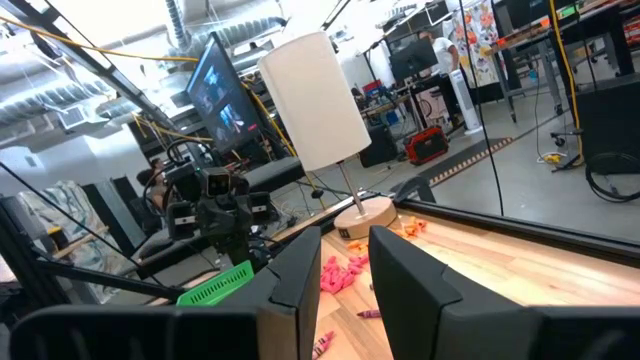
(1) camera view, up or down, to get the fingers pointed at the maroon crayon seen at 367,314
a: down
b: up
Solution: a: down
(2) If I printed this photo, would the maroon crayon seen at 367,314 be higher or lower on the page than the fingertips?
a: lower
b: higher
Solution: a: lower
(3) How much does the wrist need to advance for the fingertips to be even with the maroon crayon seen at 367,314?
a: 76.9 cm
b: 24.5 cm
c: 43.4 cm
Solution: b: 24.5 cm
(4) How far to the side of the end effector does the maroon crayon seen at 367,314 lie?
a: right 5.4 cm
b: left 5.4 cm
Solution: a: right 5.4 cm
